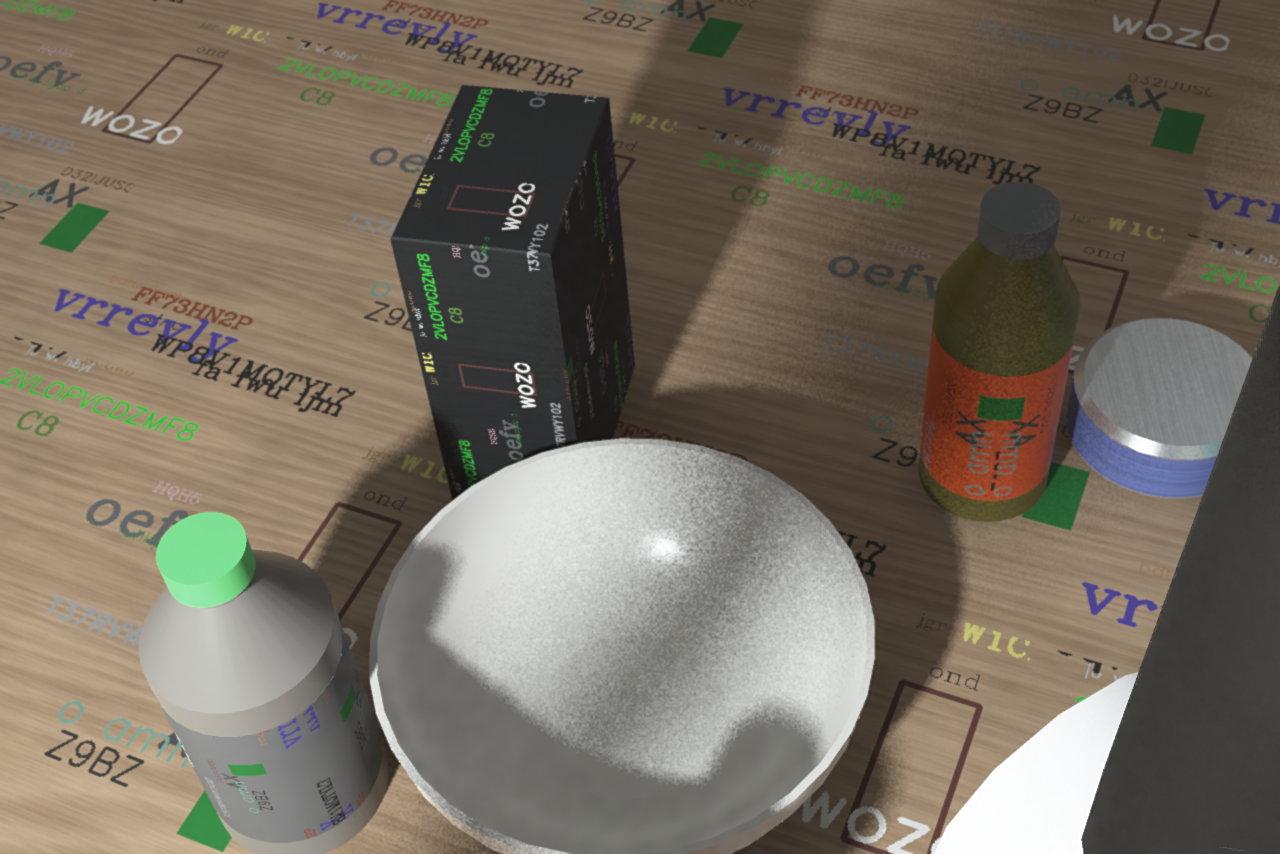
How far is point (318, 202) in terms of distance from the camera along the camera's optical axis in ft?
2.97

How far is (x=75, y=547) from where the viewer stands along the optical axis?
75.7cm

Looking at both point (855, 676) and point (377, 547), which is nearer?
point (855, 676)

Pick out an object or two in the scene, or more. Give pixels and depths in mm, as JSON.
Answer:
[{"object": "can", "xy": [1155, 404], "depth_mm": 726}, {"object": "box", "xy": [517, 279], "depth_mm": 639}]

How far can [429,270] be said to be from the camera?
646 mm

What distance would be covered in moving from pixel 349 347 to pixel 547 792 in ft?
0.91

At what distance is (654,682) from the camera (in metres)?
0.69

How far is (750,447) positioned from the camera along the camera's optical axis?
77.0cm

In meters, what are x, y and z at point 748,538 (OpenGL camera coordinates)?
(0.045, -0.047, -0.694)

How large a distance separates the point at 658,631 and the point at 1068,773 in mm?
267

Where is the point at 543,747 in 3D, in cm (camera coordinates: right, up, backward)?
(-3.9, -12.9, -66.8)

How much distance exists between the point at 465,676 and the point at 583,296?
163 mm

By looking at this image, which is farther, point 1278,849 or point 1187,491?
point 1187,491

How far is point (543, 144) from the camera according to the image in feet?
2.19

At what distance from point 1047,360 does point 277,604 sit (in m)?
0.31

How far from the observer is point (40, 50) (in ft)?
3.33

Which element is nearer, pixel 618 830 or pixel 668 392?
pixel 618 830

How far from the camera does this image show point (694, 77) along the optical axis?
956 millimetres
